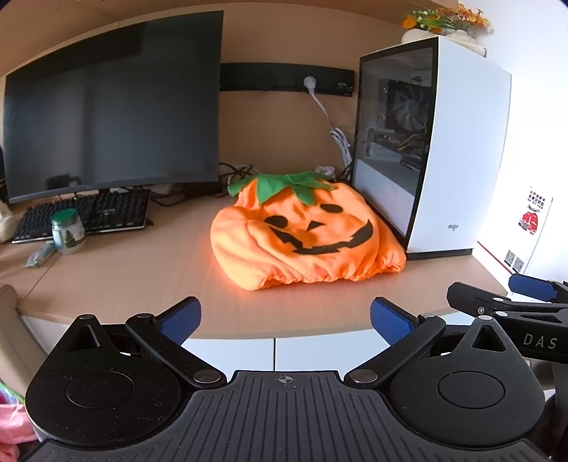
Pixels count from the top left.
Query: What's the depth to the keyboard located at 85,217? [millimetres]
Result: 546 mm
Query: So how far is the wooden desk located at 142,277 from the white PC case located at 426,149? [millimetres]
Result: 525 mm
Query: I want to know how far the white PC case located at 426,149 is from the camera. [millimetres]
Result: 378 mm
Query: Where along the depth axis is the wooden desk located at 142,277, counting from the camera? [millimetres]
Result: 416 mm
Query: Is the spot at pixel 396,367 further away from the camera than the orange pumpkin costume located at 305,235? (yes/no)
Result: no
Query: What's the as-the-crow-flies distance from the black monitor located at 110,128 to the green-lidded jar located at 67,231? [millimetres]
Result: 266 mm
